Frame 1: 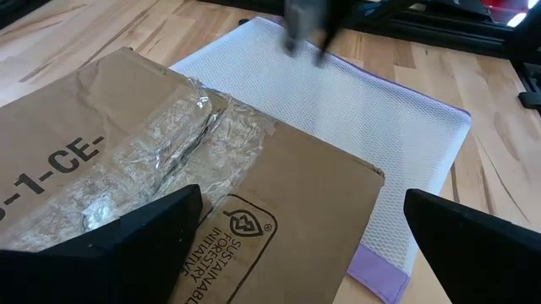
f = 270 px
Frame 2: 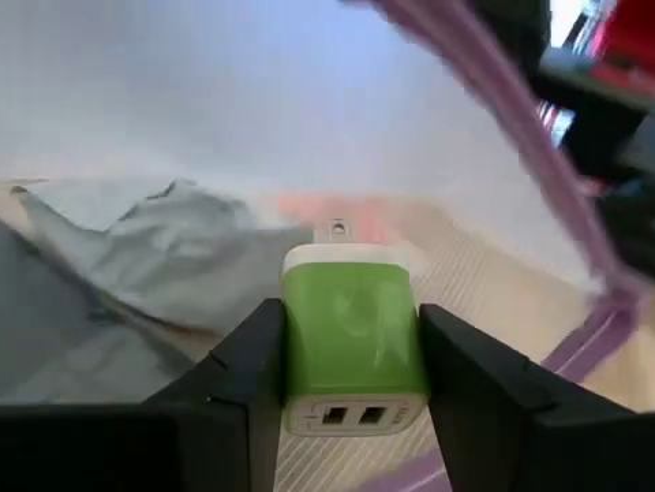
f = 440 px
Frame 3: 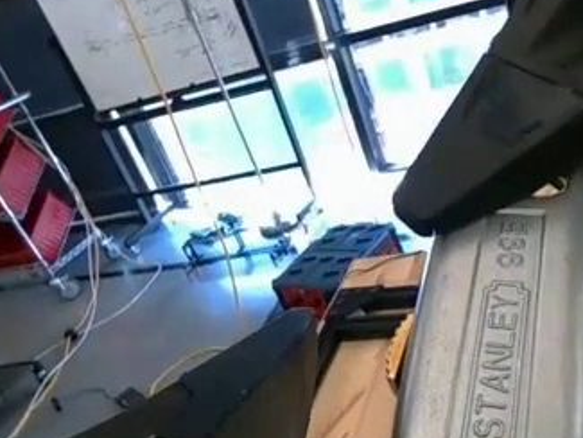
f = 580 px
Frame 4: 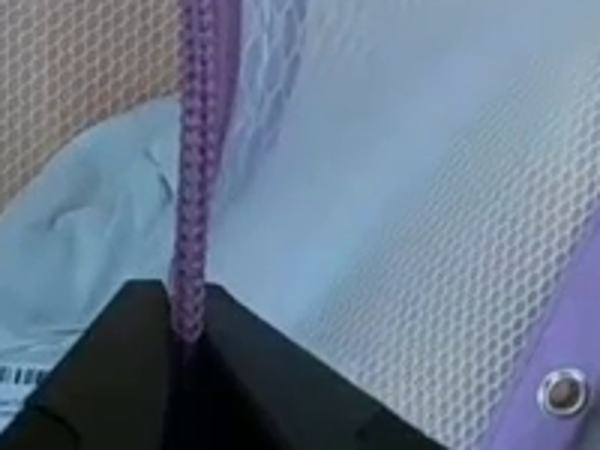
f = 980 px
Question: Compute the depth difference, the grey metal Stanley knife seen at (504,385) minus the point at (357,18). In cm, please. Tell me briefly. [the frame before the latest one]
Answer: Estimated -302.0 cm.

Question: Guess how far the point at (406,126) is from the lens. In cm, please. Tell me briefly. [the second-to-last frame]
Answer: The depth is 333.8 cm.

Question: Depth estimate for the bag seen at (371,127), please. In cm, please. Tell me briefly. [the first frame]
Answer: It's 31.9 cm away.

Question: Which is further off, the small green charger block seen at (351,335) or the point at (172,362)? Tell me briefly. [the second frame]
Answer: The more distant is the point at (172,362).

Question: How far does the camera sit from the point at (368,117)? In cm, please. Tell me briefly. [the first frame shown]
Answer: Estimated at 32.8 cm.

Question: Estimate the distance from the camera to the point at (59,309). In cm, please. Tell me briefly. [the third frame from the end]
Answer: That's 17.5 cm.

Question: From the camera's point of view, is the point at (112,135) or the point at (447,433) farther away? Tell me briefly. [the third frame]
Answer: The point at (112,135) is further.

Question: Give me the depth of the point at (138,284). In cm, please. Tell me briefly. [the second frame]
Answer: The depth is 19.5 cm.

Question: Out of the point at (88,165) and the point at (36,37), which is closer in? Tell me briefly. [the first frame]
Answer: The point at (88,165), by the look of it.

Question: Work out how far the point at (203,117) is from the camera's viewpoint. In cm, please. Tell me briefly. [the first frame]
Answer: Roughly 13.2 cm from the viewpoint.

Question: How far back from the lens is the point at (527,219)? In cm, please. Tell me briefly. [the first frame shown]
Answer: The point at (527,219) sits about 26.5 cm away.

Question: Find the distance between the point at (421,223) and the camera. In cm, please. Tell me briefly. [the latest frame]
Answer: About 25.2 cm from the camera.

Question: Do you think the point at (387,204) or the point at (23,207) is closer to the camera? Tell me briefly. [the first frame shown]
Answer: The point at (23,207), I think.

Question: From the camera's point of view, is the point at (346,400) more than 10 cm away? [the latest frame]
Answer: nope

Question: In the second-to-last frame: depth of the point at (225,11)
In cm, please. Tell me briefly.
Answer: It's roughly 318.5 cm from the lens.

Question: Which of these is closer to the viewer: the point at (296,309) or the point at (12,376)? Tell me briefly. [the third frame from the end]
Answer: The point at (296,309), I think.

